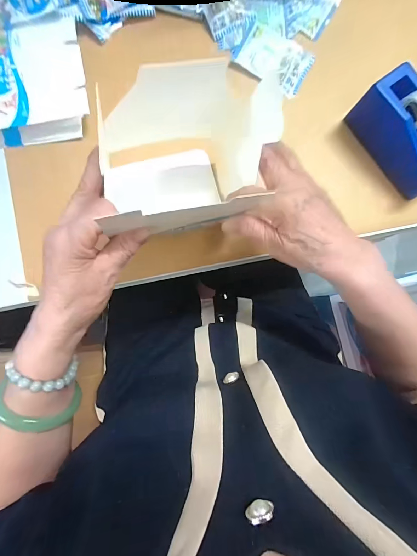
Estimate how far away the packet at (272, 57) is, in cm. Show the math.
Opposite edges: (243, 38), (304, 79)
True size ≈ 10.4 cm
Size in pixels = √((304 − 243)² + (79 − 38)²) = 73 px
Focal length ≈ 280 px
Depth = focal length × true size ÷ size in pixels = 280 × 10.4 ÷ 73 = 39.9 cm
